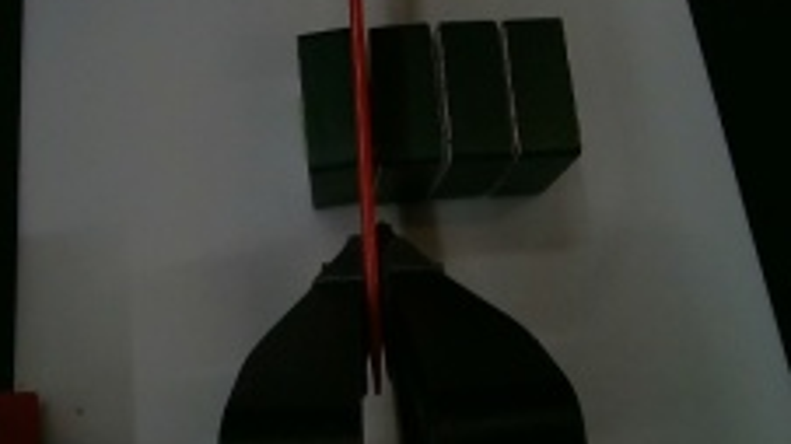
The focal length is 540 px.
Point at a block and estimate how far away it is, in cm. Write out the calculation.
Pixel: (470, 57)
Opposite edges: (447, 109), (510, 111)
Span in pixels = sqrt((510 - 447)^2 + (111 - 109)^2) = 63 px
True span ≈ 1.8 cm
Distance from the camera = focal length * true span / span in pixels = 540 * 1.8 / 63 = 15.4 cm
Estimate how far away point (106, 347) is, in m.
0.174
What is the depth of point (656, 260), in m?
0.180
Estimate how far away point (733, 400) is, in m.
0.171
